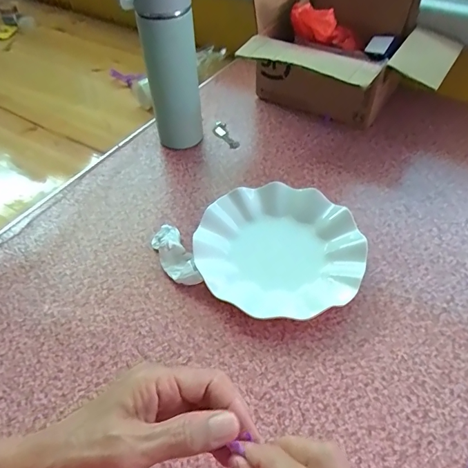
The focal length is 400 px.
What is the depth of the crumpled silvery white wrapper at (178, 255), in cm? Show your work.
Edge pixels: (162, 225), (192, 285)
Real span ≈ 7.5 cm
Span in pixels = √((192 − 162)² + (285 − 225)²) = 67 px
Depth = focal length × real span / span in pixels = 400 × 7.5 / 67 = 44.8 cm
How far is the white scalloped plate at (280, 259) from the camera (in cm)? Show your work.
Edge pixels: (192, 250), (367, 250)
Real span ≈ 19.7 cm
Span in pixels = 367 − 192 = 175 px
Depth = focal length × real span / span in pixels = 400 × 19.7 / 175 = 45.0 cm
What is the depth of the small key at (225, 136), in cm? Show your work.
Edge pixels: (215, 125), (239, 146)
Real span ≈ 5.0 cm
Span in pixels = √((239 − 215)² + (146 − 125)²) = 32 px
Depth = focal length × real span / span in pixels = 400 × 5.0 / 32 = 62.5 cm
